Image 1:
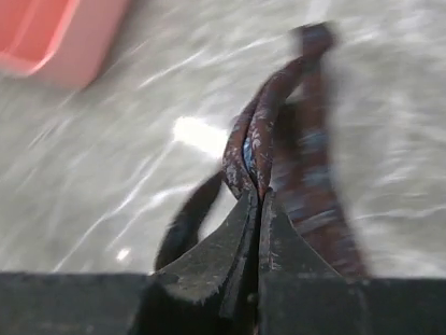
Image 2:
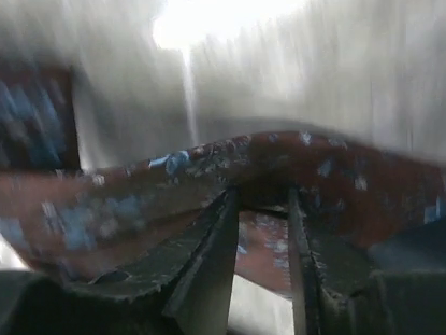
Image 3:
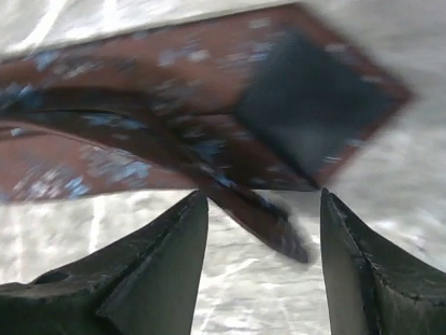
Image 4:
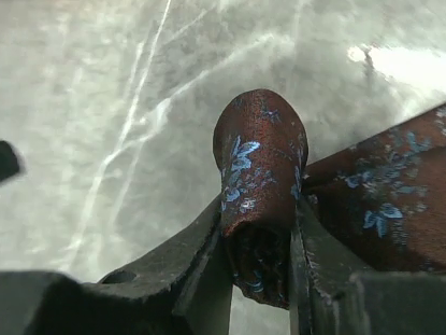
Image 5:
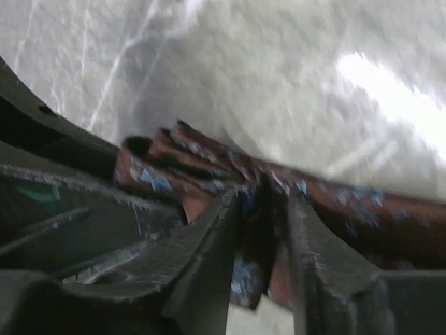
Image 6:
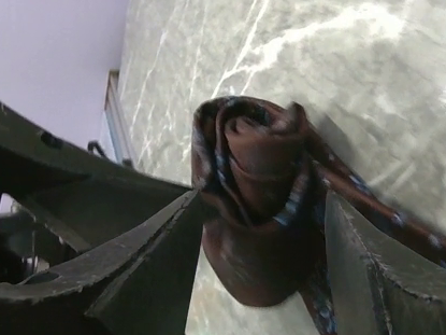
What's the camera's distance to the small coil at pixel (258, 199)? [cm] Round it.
17 centimetres.
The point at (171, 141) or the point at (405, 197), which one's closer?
The point at (405, 197).
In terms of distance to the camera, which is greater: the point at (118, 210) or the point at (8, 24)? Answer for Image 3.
The point at (118, 210).
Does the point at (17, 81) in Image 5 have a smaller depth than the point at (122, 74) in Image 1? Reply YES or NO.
YES.
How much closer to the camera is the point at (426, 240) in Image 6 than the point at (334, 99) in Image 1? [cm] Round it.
29 centimetres.
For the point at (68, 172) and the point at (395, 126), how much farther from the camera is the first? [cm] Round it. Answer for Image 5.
5 centimetres.
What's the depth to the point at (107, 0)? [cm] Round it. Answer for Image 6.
61 centimetres.
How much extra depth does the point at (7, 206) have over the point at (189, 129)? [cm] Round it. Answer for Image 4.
21 centimetres.
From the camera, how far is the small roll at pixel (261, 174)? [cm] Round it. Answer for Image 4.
10 centimetres.
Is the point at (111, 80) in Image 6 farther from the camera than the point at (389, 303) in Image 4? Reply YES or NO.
YES.
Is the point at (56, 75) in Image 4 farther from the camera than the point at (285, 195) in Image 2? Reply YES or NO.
YES.
